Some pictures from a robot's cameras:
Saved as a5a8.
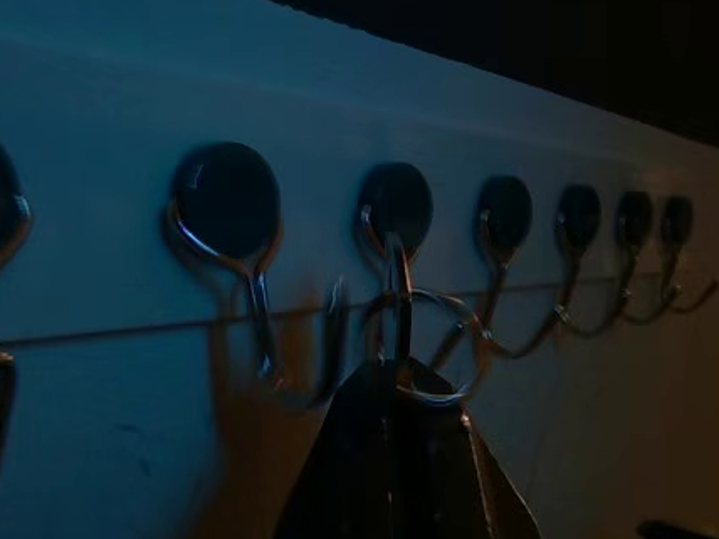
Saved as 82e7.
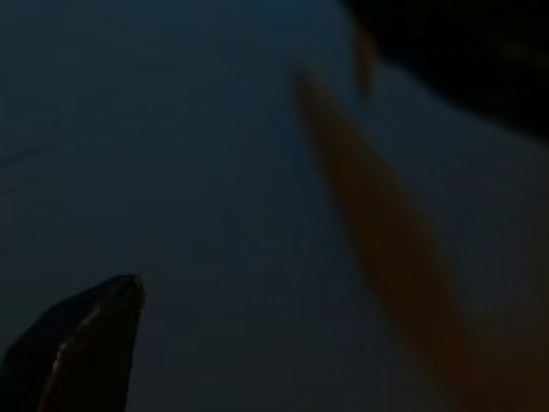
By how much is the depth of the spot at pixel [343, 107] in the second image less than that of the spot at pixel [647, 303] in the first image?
7.8 cm.
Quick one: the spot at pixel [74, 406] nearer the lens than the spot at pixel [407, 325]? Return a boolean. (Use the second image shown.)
True
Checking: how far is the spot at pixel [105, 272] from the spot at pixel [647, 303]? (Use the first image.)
About 21.1 cm.
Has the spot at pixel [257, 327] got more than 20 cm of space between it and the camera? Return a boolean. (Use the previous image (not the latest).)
False
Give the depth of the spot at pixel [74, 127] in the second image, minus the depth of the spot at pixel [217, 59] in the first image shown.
3.8 cm.
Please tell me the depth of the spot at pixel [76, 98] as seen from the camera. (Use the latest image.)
About 14.9 cm.
